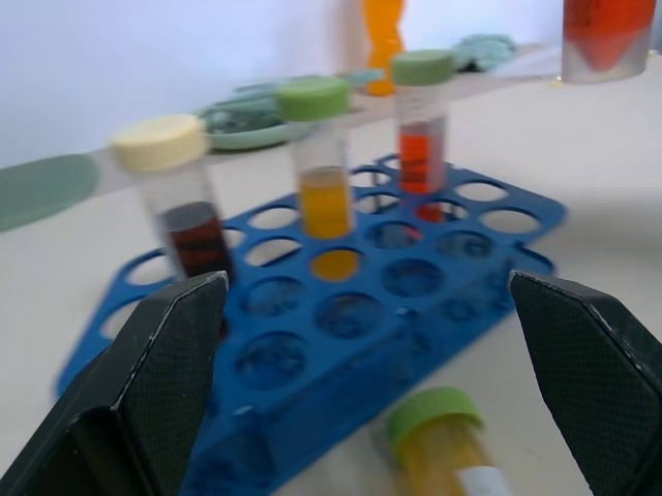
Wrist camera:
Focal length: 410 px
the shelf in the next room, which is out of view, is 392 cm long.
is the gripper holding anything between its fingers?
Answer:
no, the fingers are open with nothing gripped between them.
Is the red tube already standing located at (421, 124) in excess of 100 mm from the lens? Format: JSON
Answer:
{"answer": true}
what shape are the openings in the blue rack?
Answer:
round holes
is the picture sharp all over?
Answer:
no, the rack and the background look soft and blurry.
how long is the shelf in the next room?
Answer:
392 cm
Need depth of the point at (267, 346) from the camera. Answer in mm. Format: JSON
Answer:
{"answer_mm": 159}
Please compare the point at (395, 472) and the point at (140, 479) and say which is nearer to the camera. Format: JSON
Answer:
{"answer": "point at (140, 479)"}
